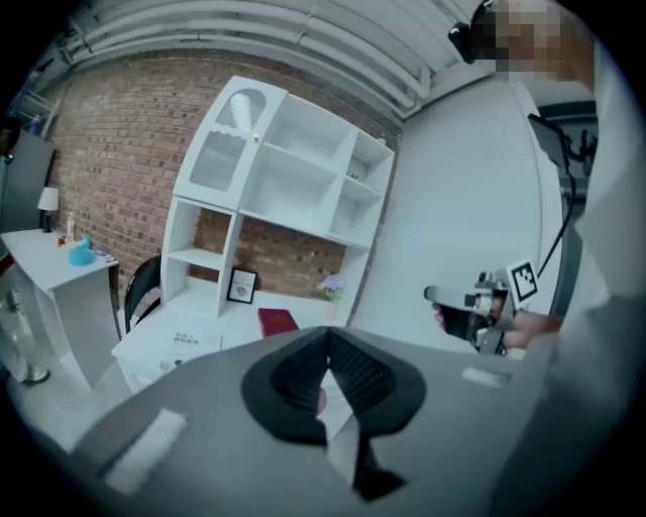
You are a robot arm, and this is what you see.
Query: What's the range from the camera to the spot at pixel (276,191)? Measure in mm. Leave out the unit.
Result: 842
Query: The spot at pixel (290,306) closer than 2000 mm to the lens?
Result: yes
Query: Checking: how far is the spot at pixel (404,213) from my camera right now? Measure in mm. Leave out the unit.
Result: 1082
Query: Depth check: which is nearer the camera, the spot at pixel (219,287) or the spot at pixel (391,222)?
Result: spot at pixel (219,287)
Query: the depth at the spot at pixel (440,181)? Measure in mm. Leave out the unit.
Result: 821
